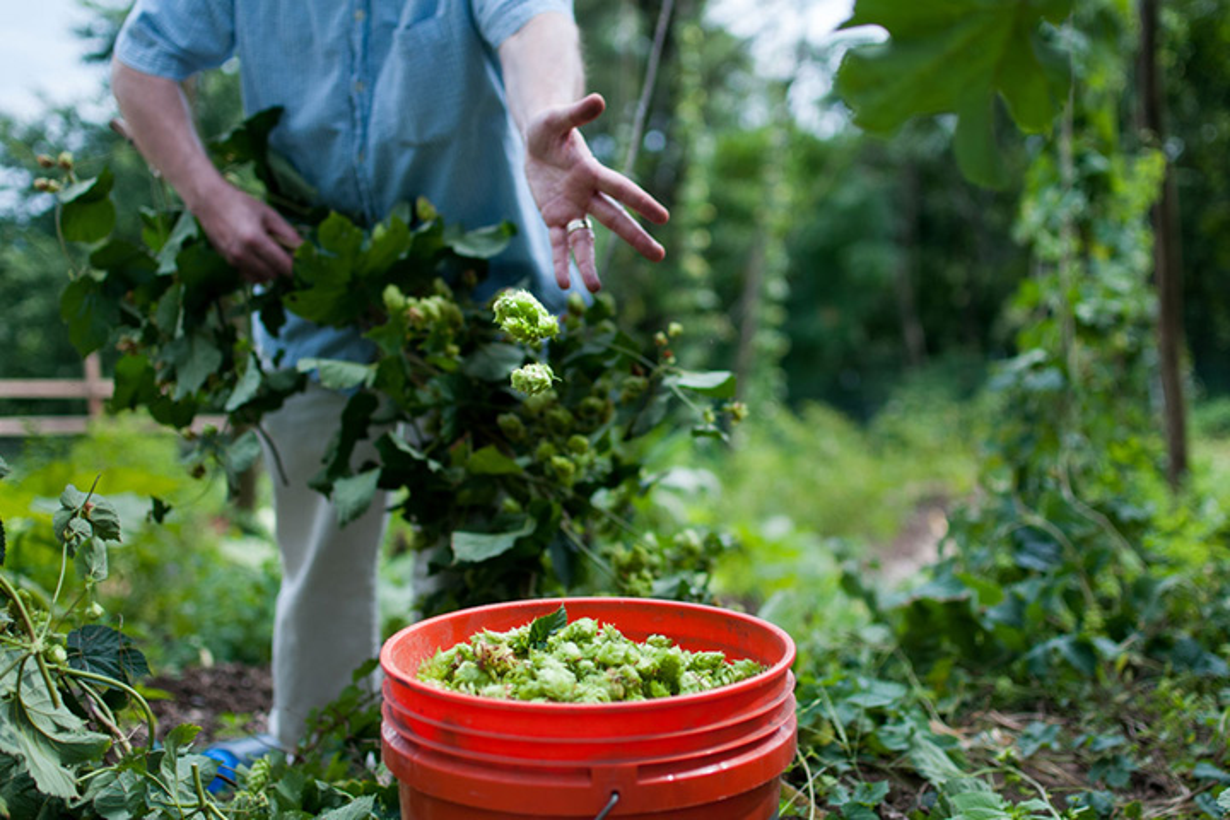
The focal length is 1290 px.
Query: Estimate the true distance between the spot at (632,684) and the spot at (1012,50). I need it in mm.
Result: 531 mm
Query: How far is the spot at (878,105) to the bucket rim at (571,706), in mm?
Result: 462 mm
Query: Check: the bucket rim nearer than 2200 mm to camera? Return a boolean.
Result: true
